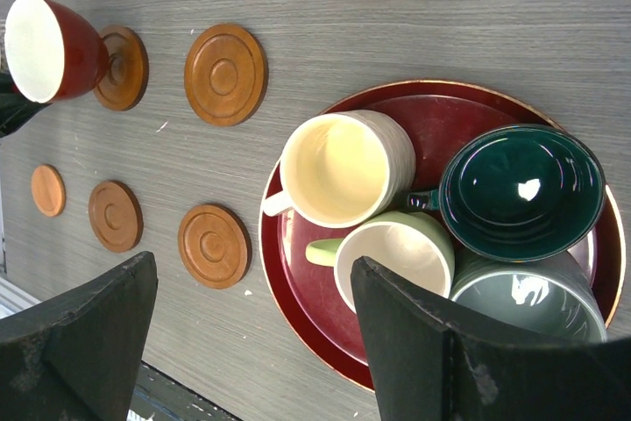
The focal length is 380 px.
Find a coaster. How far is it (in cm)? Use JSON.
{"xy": [225, 61], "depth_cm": 42.2}
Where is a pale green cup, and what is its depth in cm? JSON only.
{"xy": [400, 239], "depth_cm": 27.6}
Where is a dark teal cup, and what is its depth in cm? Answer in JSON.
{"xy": [520, 196], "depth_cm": 30.3}
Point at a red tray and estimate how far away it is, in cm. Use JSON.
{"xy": [447, 111], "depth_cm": 32.5}
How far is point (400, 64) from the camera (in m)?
0.339
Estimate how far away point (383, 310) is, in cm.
11.1
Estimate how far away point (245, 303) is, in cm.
48.1
